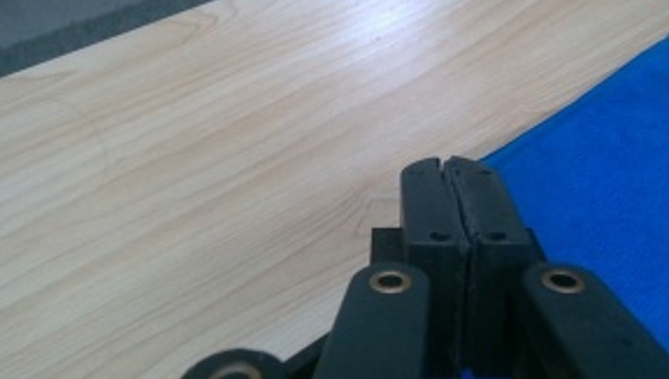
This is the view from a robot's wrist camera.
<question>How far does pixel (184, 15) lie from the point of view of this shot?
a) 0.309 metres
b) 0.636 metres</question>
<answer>a</answer>
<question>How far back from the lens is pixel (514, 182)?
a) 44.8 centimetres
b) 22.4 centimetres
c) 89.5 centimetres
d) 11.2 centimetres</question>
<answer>b</answer>
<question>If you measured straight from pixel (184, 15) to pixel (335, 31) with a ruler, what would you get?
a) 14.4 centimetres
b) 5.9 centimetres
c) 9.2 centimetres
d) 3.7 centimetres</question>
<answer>c</answer>
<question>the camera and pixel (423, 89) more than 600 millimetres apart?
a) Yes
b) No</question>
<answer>b</answer>
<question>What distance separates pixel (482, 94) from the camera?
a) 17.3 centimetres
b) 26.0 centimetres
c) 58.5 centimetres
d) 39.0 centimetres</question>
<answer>b</answer>
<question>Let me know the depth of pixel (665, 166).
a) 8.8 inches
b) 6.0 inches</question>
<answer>a</answer>
